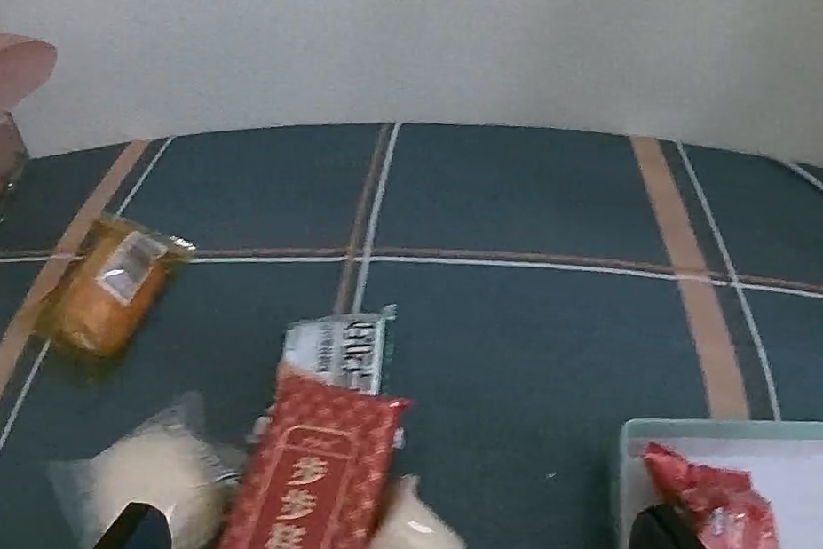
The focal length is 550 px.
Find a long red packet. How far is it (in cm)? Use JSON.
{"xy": [302, 532], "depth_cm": 19.3}
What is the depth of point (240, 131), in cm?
42.5
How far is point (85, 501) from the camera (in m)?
0.191
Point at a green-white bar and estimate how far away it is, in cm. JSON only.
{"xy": [345, 347], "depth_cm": 25.4}
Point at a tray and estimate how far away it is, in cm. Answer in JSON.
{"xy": [797, 431], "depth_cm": 21.0}
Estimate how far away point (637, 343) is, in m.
0.277
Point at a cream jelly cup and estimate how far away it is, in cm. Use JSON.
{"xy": [420, 542], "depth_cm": 19.7}
